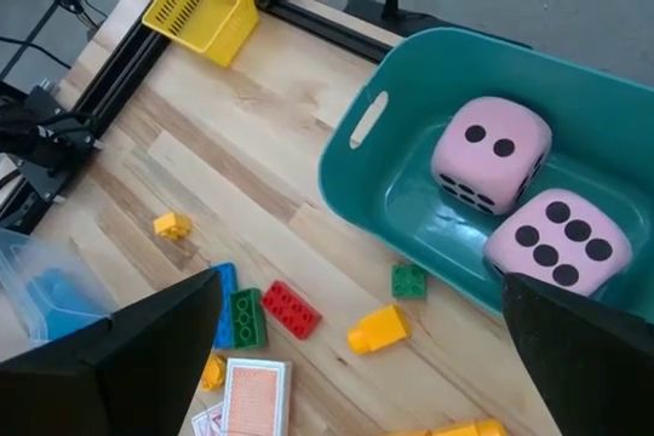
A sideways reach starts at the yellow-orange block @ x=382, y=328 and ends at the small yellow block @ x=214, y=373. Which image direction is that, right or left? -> Left.
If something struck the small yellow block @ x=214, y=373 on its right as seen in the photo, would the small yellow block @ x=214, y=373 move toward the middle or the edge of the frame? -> The edge.
